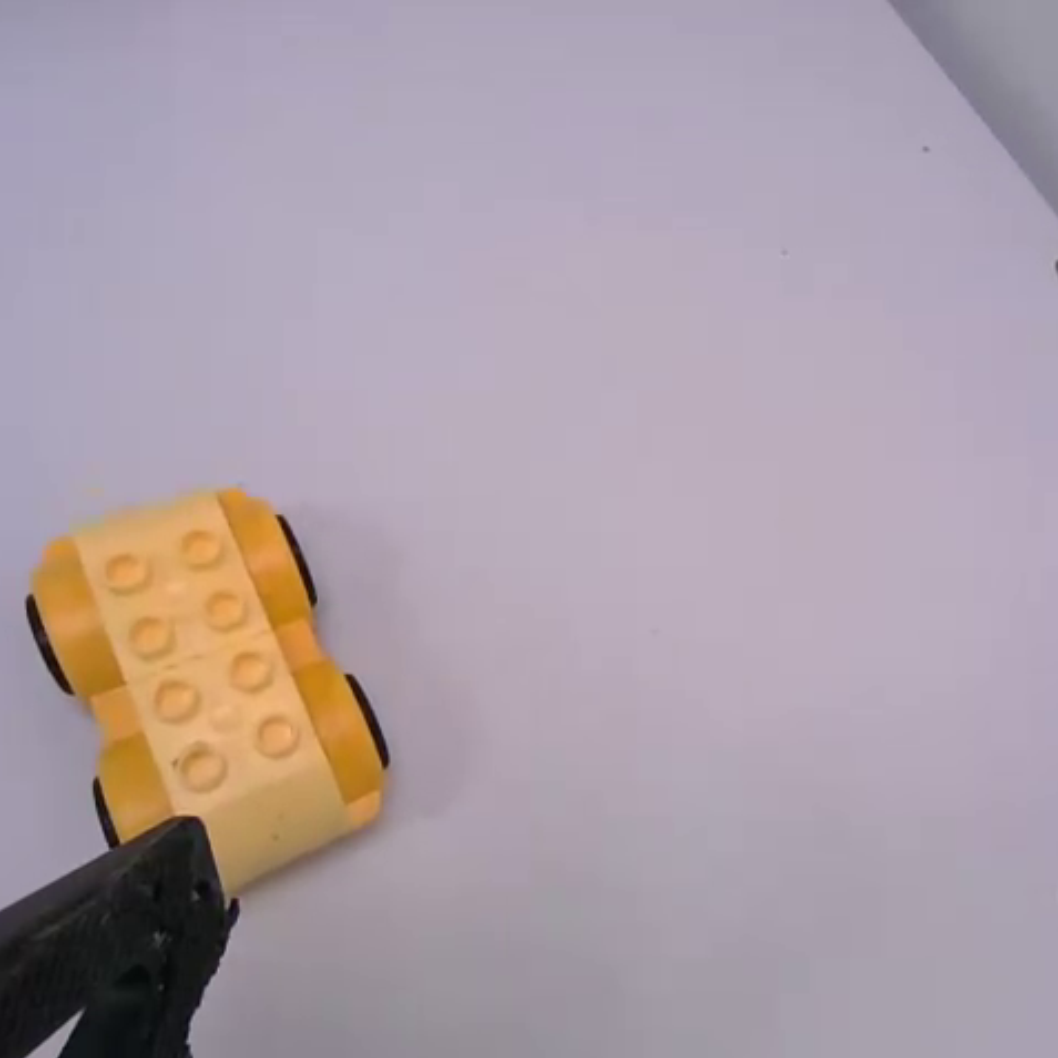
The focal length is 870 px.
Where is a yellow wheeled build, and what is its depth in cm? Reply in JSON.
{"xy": [171, 611], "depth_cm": 19.0}
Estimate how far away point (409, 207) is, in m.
0.305
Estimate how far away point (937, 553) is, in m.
0.316
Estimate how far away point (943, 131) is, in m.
0.427
